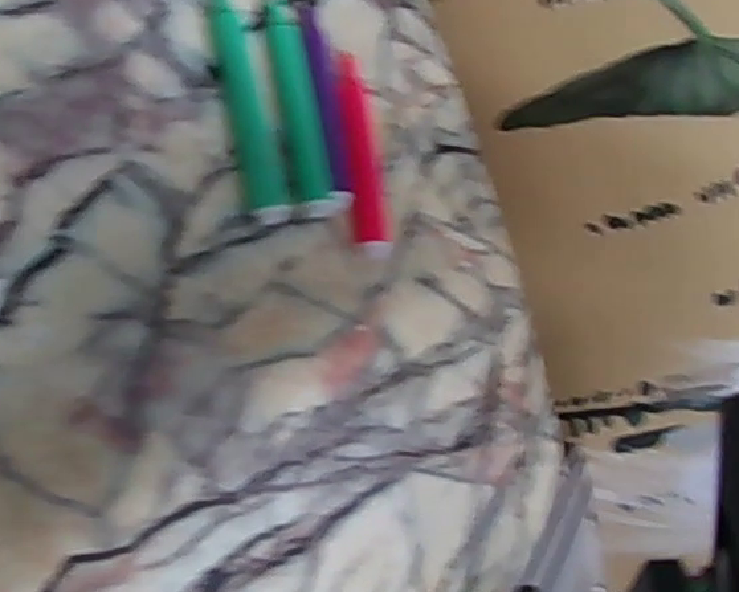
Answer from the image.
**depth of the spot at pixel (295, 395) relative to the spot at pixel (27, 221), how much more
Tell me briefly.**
11.6 centimetres more distance.

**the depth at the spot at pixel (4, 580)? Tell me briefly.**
I'd estimate 22.6 centimetres.

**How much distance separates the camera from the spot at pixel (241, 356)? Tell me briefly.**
It's 35.2 centimetres away.

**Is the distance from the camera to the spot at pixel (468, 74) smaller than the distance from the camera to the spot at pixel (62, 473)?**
nope

